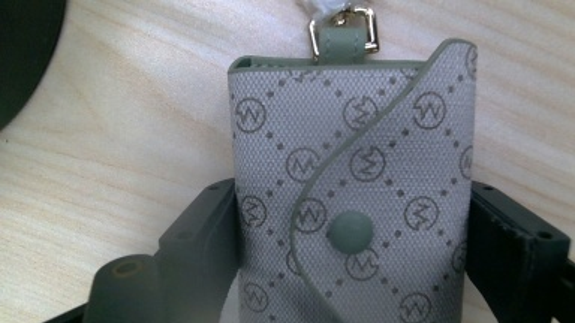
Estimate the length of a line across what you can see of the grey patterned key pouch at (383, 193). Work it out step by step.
Physical size ≈ 5.5 cm
Endpoints: (237, 193), (469, 193)
Size in the image = 469 - 237 = 232 px
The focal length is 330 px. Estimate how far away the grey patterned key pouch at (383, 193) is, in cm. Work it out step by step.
Depth = focal length · physical size / size in the image = 330 · 5.5 / 232 = 7.8 cm
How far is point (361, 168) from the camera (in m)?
0.075
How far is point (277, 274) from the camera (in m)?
0.085
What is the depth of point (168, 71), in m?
0.098
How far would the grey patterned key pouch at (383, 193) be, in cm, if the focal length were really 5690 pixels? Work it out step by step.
Depth = focal length · physical size / size in the image = 5690 · 5.5 / 232 = 134.9 cm
